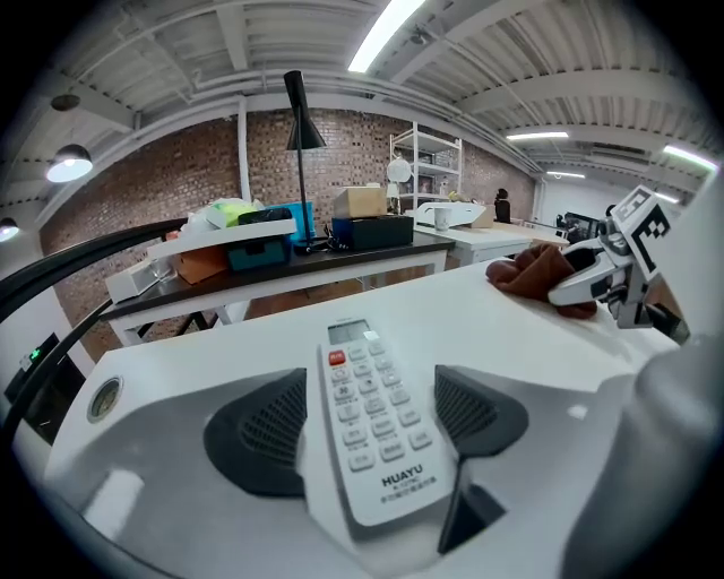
The depth at pixel (x=425, y=347) is 14 cm.
Depth comparison of pixel (x=428, y=327) and pixel (x=296, y=190): the farther is pixel (x=296, y=190).
The depth of pixel (x=431, y=174) is 255 cm.
The segment joining pixel (x=425, y=347) and pixel (x=474, y=230) has a length of 88 cm.
The distance from the camera to pixel (x=513, y=206) is 402 cm.
Looking through the camera, pixel (x=376, y=162) is about 230 cm away.
The distance from the camera to pixel (x=474, y=230) is 77 cm.
The distance separating pixel (x=428, y=327) and pixel (x=431, y=174) is roughly 327 cm.
